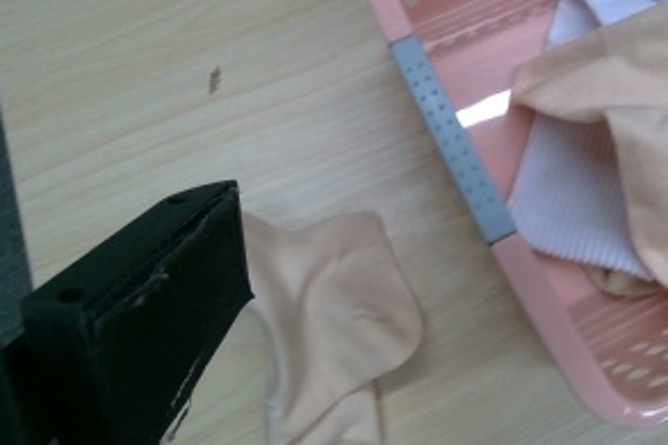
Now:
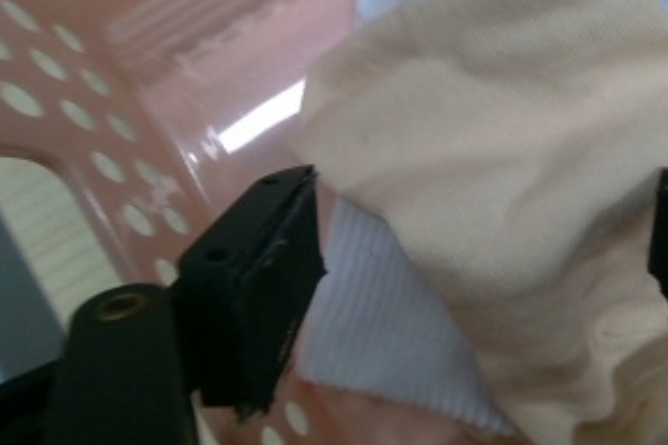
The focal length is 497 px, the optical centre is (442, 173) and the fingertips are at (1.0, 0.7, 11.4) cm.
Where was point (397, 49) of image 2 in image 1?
[591, 53]
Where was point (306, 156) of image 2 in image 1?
[534, 101]
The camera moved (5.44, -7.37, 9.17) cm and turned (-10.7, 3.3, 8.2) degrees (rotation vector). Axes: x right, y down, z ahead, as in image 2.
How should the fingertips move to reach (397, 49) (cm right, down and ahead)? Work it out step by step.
Match in image 1: (591, 53)
Lens distortion: small
With the camera's turn undone = (591, 53) rotated by (10.7, -3.3, -8.2) degrees = (543, -68)
Shift in x = 543 - 397 = 146 px
Pixels from centre = 543 - 442 = 101 px
Depth = (focal length * move right - pixels from centre * move ahead) / shift = (497 * 5.44 - 101 * 9.17) / 146 = (2703.68 - 926.17) / 146 = 1777.51 / 146 = 12.2 cm
Right of the camera = (x - centre x) * depth / focal length = (397 - 442) * 12.2 / 497 = -1.1 cm
Down from the camera = (y - centre y) * depth / focal length = (49 - 173) * 12.2 / 497 = -3.0 cm
Offset = (right, down, depth) - fingertips = (-1.1, -3.0, 12.2) - (1.0, 0.7, 11.4) = (-2.1, -3.7, 0.8) cm
Is that point where the fingertips would close? no
